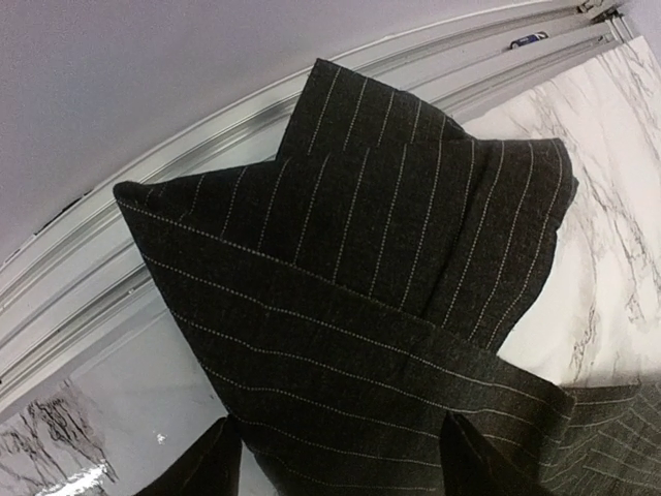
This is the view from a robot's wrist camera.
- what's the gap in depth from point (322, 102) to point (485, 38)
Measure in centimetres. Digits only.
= 7.5
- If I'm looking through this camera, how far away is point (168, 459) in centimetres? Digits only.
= 10.4
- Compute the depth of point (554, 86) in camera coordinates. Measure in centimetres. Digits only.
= 14.8
